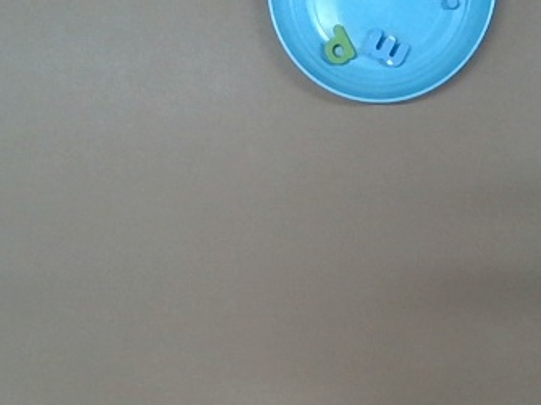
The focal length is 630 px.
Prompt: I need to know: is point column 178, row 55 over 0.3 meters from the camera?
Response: Yes

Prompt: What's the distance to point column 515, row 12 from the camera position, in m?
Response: 0.558 meters

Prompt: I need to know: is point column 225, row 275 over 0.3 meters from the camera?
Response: Yes

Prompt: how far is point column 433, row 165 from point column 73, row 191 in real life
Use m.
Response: 0.353 meters

